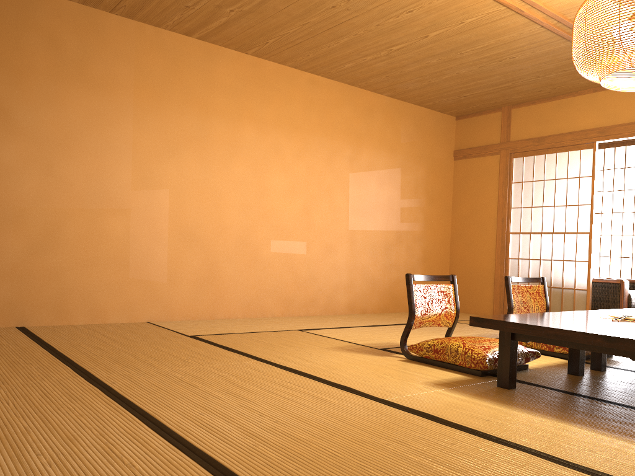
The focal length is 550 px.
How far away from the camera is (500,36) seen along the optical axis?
4518mm

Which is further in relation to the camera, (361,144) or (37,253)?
(361,144)

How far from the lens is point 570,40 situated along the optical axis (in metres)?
4.47

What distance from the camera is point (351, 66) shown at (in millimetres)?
5396

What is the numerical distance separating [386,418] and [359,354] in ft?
4.65

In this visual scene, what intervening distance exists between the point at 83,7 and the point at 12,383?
313cm

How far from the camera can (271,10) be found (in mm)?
4226

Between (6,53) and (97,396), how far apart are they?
9.66 feet

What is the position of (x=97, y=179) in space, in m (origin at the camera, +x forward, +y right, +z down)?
(4.38, -1.75, -0.55)

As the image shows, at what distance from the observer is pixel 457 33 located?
177 inches

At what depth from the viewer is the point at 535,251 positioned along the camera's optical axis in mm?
9696

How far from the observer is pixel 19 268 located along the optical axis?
13.3 feet

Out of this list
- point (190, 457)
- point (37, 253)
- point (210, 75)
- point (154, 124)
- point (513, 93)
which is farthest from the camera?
point (513, 93)

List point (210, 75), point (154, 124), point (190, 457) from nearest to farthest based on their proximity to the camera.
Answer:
point (190, 457) < point (154, 124) < point (210, 75)

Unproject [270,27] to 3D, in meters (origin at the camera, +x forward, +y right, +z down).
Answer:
(4.55, -0.39, -1.84)

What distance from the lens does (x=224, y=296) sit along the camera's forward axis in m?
5.10

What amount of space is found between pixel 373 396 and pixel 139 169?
9.91 feet

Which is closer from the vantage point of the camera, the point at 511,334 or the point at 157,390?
the point at 157,390

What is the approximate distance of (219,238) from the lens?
5.06 meters

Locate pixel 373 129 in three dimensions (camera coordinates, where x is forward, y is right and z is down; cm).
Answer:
(620, 63, -135)

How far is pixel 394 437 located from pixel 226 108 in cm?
385

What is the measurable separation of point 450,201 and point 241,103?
3.16m

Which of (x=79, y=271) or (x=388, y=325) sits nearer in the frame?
(x=79, y=271)
